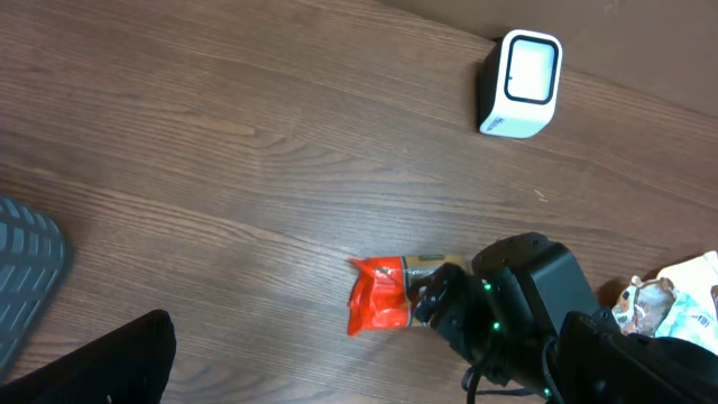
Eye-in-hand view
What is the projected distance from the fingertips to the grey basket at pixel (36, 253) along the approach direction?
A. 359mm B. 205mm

B

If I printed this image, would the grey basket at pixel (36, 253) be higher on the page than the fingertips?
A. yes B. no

A

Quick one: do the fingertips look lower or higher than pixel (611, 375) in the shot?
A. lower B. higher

B

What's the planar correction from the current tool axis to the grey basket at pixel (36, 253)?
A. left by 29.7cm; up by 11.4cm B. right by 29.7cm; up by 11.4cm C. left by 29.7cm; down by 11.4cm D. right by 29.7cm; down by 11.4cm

C

